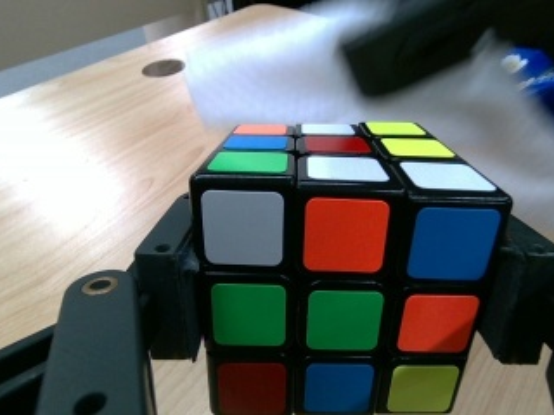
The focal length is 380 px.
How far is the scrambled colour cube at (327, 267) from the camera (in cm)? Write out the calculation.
Physical size ≈ 5.5 cm
Opposite edges: (202, 269), (491, 266)
Size in pixels = √((491 - 202)² + (269 - 266)²) = 289 px
Distance = focal length · physical size / size in pixels = 380 · 5.5 / 289 = 7.2 cm
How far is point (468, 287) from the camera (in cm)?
7.2
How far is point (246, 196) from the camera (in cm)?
6.8
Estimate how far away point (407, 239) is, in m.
0.069
